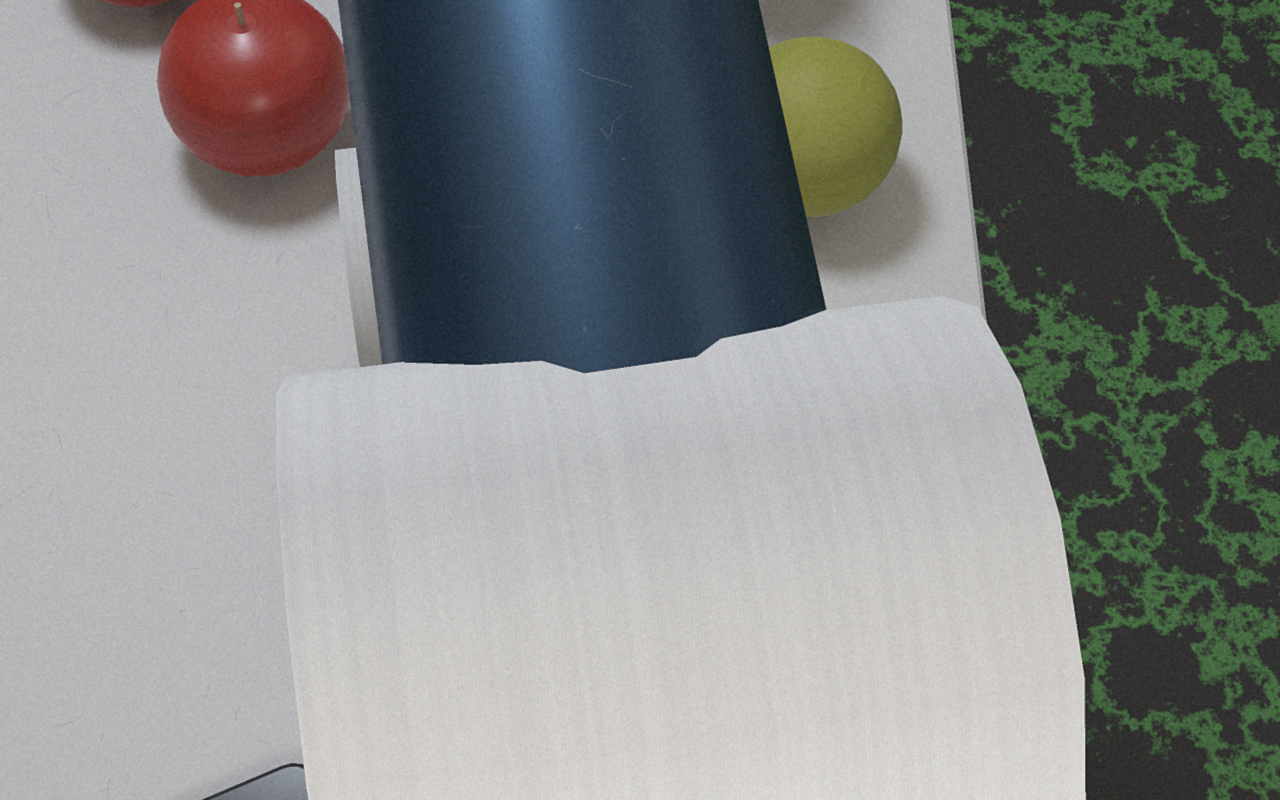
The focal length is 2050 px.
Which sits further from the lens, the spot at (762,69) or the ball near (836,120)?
ball near (836,120)
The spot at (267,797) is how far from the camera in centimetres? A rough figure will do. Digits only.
69
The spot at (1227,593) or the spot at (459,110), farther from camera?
spot at (1227,593)
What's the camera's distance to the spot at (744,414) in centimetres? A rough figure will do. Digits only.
26
